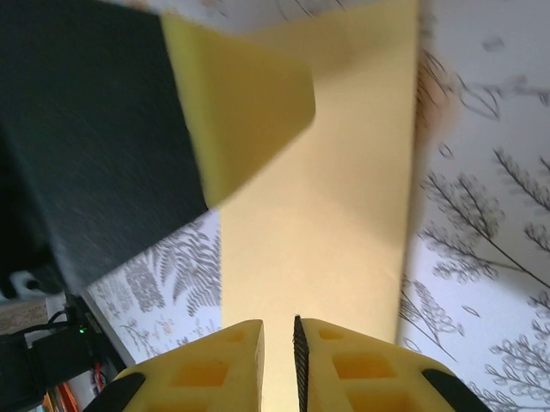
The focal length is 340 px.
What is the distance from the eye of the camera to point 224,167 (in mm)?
66

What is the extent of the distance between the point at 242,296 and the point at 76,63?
15.5 cm

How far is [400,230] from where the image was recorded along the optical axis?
116 mm

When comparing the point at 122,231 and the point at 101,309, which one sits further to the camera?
the point at 101,309

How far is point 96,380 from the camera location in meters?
0.457

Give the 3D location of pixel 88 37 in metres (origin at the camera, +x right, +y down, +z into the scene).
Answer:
(-0.031, -0.028, 0.054)

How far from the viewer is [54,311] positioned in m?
0.620

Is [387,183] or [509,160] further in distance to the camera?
[387,183]

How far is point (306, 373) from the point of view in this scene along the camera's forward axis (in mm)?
70

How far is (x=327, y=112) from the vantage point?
12.7 cm

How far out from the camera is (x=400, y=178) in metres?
0.112

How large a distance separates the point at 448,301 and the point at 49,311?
78.4 cm

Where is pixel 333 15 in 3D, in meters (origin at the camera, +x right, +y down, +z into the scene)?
(0.020, -0.067, 0.117)

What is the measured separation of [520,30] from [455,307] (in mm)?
81

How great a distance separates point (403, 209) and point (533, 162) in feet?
0.126

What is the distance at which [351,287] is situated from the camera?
0.136 meters

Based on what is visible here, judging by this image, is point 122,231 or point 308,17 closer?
point 122,231

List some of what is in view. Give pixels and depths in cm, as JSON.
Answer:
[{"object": "paper", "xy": [326, 215], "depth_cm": 13.7}]
